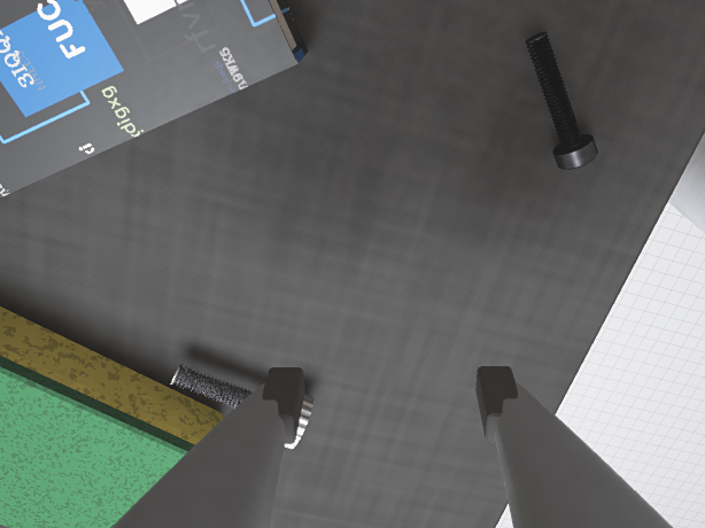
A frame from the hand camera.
In the end effector's frame, what displacement reaches the bolt at (559, 107)?
right: 0.045 metres, up: 0.059 metres and forward: 0.040 metres
Determine the axial distance between the fingertips and the sponge.
0.021 metres
What's the along-axis gap between the gripper tips and the bolt at (231, 394)?
0.036 metres
